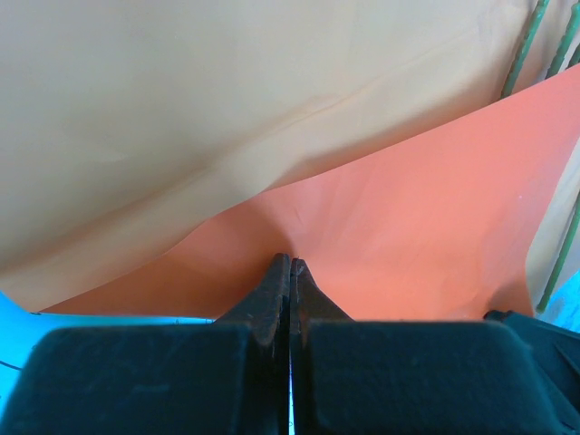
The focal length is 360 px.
From the camera, how far is the orange sheet at (x=408, y=227) (centimetres)?
Judging by eye, the orange sheet at (x=408, y=227) is 18.6cm from the camera.

Is the point at (x=347, y=113) out past 7cm from the camera? Write 1 for yes and 0 for no.
1

Does the point at (x=346, y=72) lie farther from the camera than the point at (x=133, y=28)? Write 1 for yes and 0 for no.
1

What's the z-distance of the point at (x=234, y=222) from the camera (centimetres)?
Judging by eye, the point at (x=234, y=222) is 13.2cm from the camera.

Out of the point at (x=52, y=281) and the point at (x=122, y=359), which one is the farther away?
Of the point at (x=52, y=281) and the point at (x=122, y=359), the one with the larger depth is the point at (x=52, y=281).

Can you estimate how far the orange sheet at (x=408, y=227) is from the point at (x=134, y=177) (centimetres)?
The 3D distance between the point at (x=134, y=177) and the orange sheet at (x=408, y=227) comes to 13.6cm.

